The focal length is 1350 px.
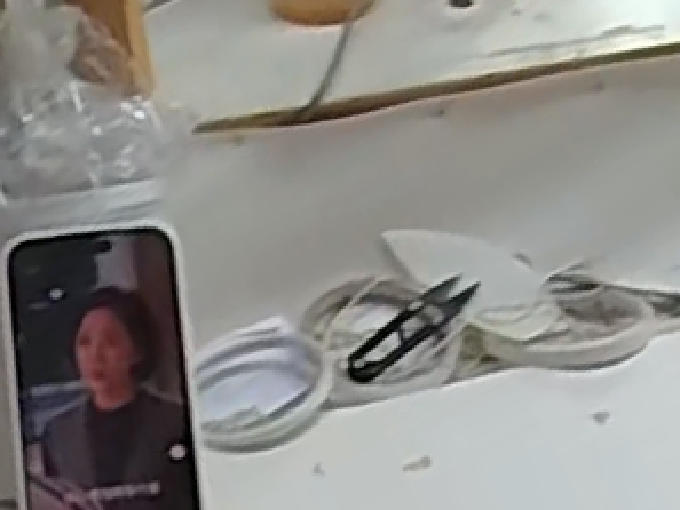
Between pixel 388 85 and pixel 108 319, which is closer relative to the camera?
pixel 108 319

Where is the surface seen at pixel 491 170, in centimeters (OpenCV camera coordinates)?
(8.8, -5.0, 79.1)

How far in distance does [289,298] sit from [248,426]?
107mm

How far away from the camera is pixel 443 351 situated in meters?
0.754

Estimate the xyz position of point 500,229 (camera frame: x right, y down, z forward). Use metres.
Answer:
(0.094, -0.015, 0.799)

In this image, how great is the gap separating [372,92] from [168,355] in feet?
0.768

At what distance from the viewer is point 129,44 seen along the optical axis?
28.92 inches

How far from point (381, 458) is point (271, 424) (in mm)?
63

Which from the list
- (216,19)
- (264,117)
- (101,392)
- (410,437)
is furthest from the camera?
(216,19)

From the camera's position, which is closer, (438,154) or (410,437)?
(410,437)

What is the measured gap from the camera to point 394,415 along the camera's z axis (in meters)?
0.689

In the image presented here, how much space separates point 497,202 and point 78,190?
277mm

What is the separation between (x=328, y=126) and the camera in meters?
0.763

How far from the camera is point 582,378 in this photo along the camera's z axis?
701 millimetres

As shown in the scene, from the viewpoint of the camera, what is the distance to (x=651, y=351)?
716 mm

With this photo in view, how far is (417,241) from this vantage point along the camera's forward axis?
786 millimetres

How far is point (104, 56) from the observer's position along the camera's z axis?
642 mm

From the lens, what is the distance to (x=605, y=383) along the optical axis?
0.697 m

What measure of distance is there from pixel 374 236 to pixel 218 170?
0.101 metres

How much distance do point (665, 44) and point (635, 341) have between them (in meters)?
0.183

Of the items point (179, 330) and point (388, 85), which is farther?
point (388, 85)

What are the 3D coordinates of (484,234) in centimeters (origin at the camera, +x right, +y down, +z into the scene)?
(8.4, -1.2, 79.8)

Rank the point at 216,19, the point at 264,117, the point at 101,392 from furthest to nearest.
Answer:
the point at 216,19 → the point at 264,117 → the point at 101,392
